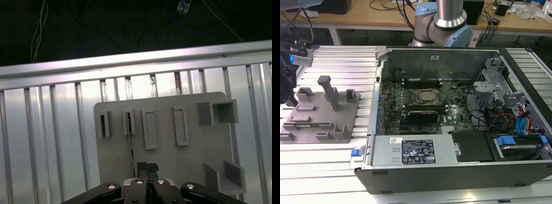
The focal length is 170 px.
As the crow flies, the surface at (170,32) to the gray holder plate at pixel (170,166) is 106 cm.
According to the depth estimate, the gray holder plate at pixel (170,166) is 26 cm from the camera.
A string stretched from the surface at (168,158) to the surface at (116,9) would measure 114 cm.
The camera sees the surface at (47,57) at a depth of 109 cm.
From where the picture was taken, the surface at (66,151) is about 26 cm away.
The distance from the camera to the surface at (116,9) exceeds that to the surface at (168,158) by 86 cm.
